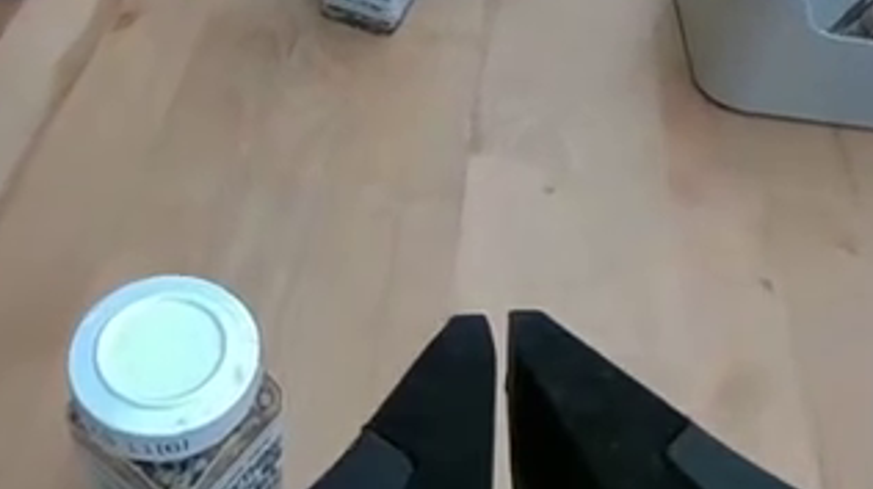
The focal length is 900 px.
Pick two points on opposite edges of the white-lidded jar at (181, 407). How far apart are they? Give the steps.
Actual size ≈ 5.2 cm
Edges: (70, 407), (280, 407)
Size in the image = 280 - 70 = 210 px
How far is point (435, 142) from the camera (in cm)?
41.8
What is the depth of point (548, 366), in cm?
8.9
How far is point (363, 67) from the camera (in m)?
0.449
